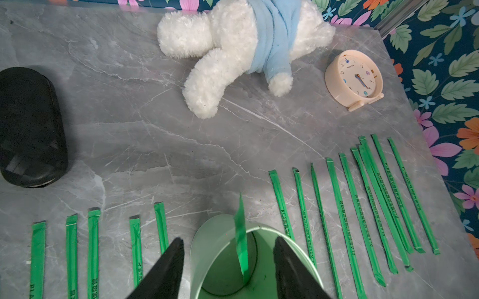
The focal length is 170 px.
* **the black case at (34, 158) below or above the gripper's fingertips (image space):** above
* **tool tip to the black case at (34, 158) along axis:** 12 cm
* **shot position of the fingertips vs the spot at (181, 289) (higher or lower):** higher
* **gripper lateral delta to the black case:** left 25 cm
